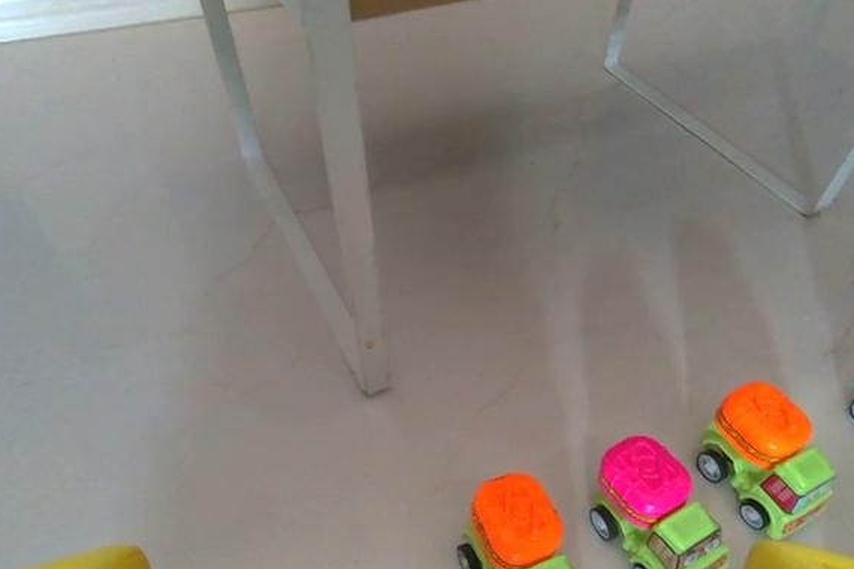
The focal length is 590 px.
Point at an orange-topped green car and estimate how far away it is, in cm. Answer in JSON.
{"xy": [756, 439], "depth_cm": 21.0}
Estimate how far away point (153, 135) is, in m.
0.38
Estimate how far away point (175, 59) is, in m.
0.45
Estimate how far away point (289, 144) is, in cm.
38.0
